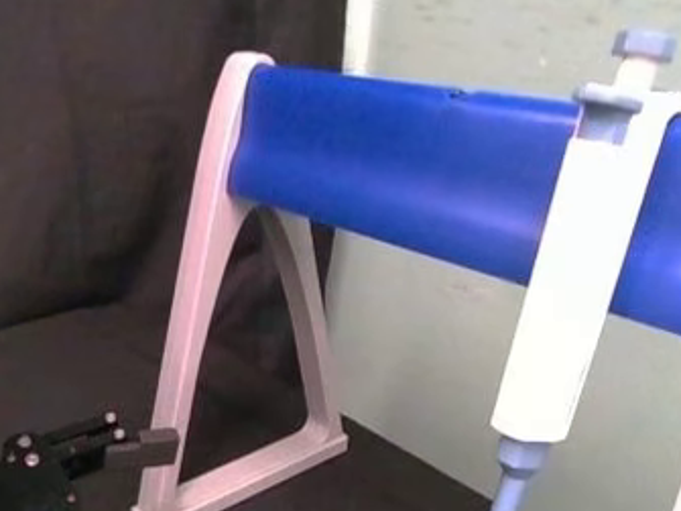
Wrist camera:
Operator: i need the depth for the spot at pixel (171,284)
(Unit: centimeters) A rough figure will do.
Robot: Around 85 centimeters
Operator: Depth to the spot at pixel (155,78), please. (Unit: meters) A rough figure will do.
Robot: Around 0.75 meters
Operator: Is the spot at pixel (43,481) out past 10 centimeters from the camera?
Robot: Yes
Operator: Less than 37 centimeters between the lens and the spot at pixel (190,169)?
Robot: No
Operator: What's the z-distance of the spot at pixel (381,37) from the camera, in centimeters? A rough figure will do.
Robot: Around 90 centimeters
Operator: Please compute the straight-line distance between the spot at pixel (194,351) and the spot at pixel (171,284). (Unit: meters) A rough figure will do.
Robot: Around 0.40 meters
